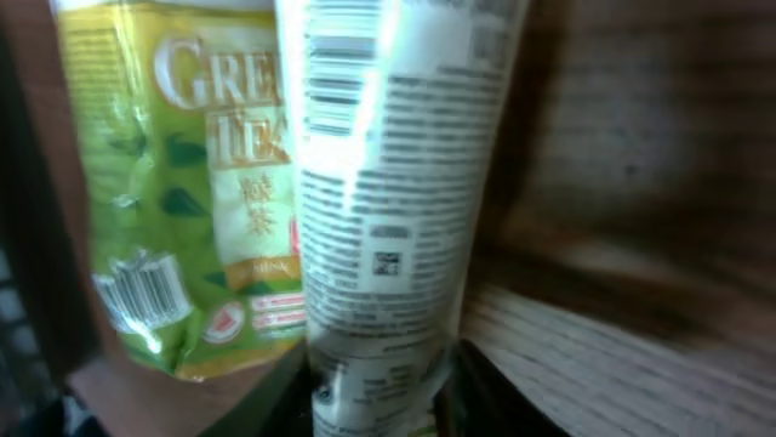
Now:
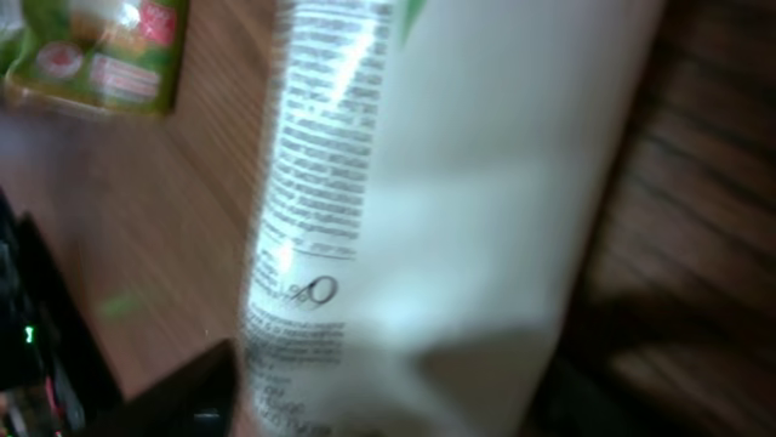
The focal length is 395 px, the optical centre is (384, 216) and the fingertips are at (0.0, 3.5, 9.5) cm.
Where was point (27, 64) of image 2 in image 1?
[197, 349]
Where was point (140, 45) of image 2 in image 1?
[293, 268]
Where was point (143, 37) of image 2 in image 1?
[294, 257]
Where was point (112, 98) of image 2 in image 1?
[282, 340]
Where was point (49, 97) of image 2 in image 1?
[225, 372]
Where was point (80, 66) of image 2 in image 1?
[243, 321]
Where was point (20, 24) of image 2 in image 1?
[187, 310]
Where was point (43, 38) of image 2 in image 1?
[207, 312]
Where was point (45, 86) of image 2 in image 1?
[217, 362]
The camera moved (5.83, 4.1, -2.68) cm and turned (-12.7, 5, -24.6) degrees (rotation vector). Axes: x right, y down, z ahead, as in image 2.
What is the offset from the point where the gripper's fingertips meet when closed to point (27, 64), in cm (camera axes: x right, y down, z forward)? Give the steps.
Match in image 1: (197, 349)
Lens distortion: small
With the camera's turn undone = (197, 349) rotated by (12.7, -5, 24.6) degrees = (138, 166)
Parallax in x = 138 - 27 = 111 px
Pixels from centre = 138 - 384 = -246 px
Depth = (focal length · move right - pixels from centre · move ahead) / parallax = (395 · 5.83 - (-246) · (-2.68)) / 111 = (2302.85 - 659.28) / 111 = 1643.57 / 111 = 14.8 cm
Right of the camera ≈ -13.6 cm
Down from the camera ≈ -5.7 cm
Offset = (right, down, depth) - fingertips = (-13.6, -5.7, 14.8) - (0.0, 3.5, 9.5) = (-13.6, -9.2, 5.3) cm
Between the fingers? no
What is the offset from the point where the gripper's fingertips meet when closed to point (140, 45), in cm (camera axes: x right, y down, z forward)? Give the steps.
Match in image 1: (293, 268)
Lens distortion: small
With the camera's turn undone = (293, 268) rotated by (12.7, -5, 24.6) degrees = (261, 131)
Parallax in x = 261 - 140 = 121 px
Pixels from centre = 261 - 384 = -123 px
Depth = (focal length · move right - pixels from centre · move ahead) / parallax = (395 · 5.83 - (-123) · (-2.68)) / 121 = (2302.85 - 329.64) / 121 = 1973.21 / 121 = 16.3 cm
Right of the camera = (x - centre x) · depth / focal length = (140 - 384) · 16.3 / 395 = -10.1 cm
Down from the camera = (y - centre y) · depth / focal length = (45 - 216) · 16.3 / 395 = -7.1 cm
Offset = (right, down, depth) - fingertips = (-10.1, -7.1, 16.3) - (0.0, 3.5, 9.5) = (-10.1, -10.6, 6.8) cm
Between the fingers? no
